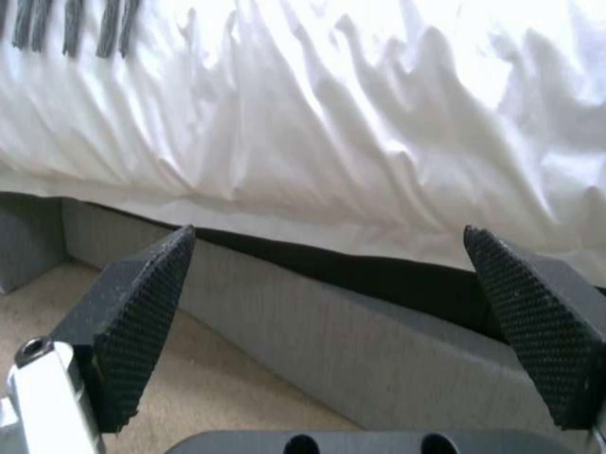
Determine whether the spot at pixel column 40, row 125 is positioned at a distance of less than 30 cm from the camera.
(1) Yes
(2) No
2
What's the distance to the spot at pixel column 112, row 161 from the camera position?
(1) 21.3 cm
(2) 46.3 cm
2
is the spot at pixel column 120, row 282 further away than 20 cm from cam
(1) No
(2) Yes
1
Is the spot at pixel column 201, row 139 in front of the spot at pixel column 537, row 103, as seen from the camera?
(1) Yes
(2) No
2
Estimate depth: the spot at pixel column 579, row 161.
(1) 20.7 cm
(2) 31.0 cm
2
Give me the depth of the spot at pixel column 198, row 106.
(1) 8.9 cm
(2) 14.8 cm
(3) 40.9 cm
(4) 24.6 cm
3
